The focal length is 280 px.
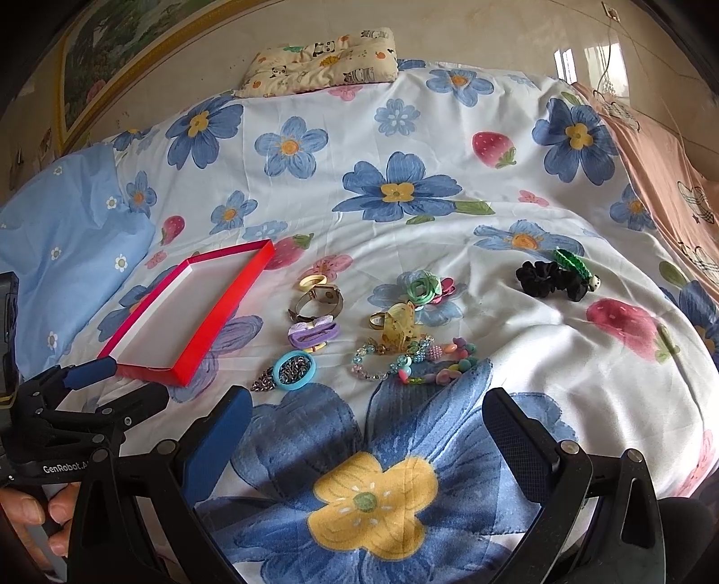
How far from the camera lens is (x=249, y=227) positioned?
60.0cm

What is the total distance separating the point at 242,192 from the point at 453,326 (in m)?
0.645

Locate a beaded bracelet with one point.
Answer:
(414,361)

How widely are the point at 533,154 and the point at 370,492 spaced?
0.761m

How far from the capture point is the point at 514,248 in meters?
0.348

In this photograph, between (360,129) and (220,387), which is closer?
(220,387)

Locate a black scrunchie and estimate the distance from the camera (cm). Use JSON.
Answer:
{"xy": [550, 279], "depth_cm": 25.2}

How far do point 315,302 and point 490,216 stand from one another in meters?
0.352

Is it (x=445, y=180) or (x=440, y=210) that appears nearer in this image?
(x=440, y=210)

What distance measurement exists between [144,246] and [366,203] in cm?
69.8

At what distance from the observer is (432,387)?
19.4cm

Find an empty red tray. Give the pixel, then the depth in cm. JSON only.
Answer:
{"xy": [224, 309], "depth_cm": 30.8}

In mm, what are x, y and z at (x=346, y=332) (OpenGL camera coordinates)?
(-18, -24, -273)

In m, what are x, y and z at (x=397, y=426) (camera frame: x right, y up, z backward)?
(0.019, -0.071, -0.154)

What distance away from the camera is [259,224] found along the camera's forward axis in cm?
60.6

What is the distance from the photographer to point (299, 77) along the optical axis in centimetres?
52.5

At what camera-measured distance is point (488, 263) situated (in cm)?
32.2

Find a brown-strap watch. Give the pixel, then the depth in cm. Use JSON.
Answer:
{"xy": [320, 299], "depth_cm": 33.2}

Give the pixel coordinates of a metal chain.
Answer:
[295,370]

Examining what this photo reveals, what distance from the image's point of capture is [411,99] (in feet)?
1.775

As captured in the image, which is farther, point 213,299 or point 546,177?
point 546,177

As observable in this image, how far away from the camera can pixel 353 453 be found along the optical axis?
0.161 m
